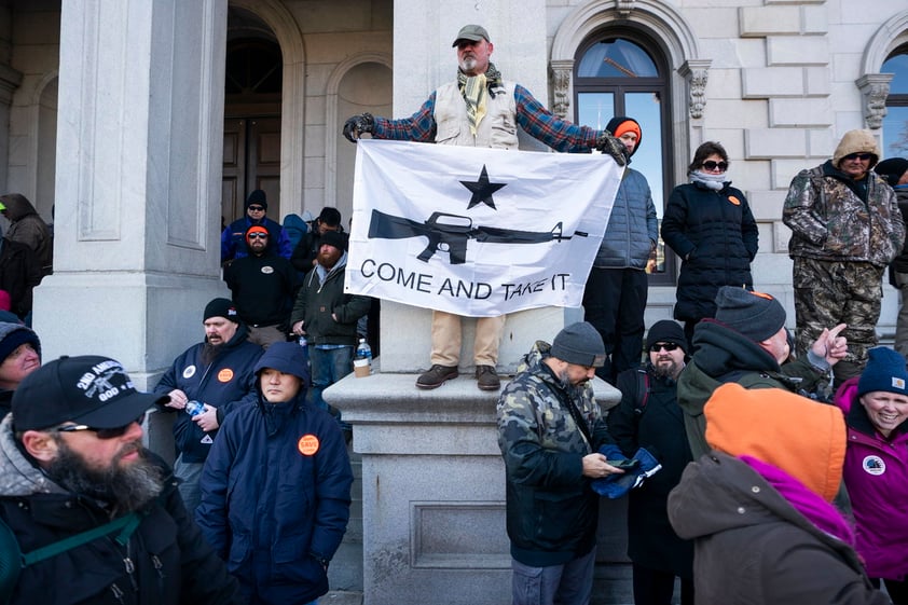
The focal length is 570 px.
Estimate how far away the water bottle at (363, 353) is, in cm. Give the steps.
Edges: (363, 338), (364, 361)
True size: about 19.3 cm
Size in pixels = sqrt((364 - 363)^2 + (361 - 338)^2) = 23 px
Depth = focal length * true size / size in pixels = 570 * 19.3 / 23 = 478.3 cm
